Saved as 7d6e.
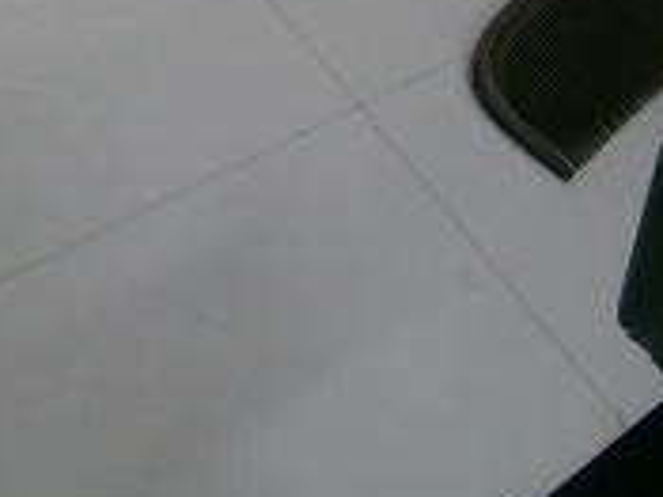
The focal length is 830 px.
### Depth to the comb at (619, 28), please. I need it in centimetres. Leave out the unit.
28

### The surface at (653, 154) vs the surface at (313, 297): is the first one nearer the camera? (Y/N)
N

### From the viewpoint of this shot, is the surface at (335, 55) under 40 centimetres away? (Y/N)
Y

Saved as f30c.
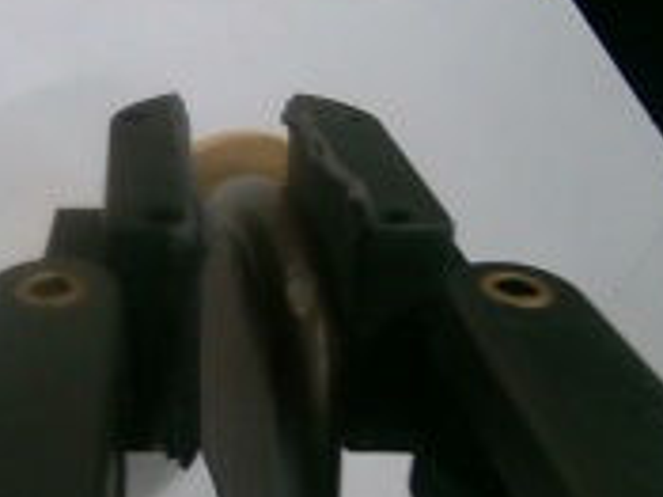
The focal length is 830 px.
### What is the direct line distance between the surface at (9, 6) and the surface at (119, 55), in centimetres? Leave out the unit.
4

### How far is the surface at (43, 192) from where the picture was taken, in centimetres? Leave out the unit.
27

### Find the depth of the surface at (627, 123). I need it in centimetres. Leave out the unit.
56

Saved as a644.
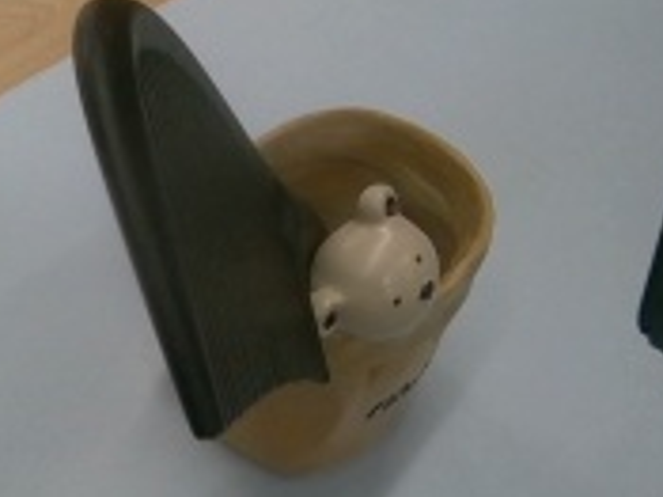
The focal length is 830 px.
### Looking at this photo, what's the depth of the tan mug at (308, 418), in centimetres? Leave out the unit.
22

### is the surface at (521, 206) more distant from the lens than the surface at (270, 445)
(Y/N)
Y

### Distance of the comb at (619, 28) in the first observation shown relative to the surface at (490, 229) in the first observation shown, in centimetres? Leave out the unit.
9

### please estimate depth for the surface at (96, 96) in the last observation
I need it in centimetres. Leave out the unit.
7

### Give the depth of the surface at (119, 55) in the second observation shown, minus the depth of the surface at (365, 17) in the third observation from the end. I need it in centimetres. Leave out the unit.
5

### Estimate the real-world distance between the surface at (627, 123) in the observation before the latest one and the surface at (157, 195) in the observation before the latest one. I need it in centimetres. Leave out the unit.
51

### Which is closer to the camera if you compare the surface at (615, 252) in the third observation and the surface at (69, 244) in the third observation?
surface at (69, 244) in the third observation

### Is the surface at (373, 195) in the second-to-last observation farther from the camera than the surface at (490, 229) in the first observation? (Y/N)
N

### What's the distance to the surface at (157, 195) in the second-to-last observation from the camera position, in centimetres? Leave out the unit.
9

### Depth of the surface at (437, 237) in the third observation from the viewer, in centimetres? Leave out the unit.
25

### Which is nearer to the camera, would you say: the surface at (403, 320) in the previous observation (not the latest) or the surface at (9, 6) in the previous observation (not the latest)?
surface at (403, 320) in the previous observation (not the latest)

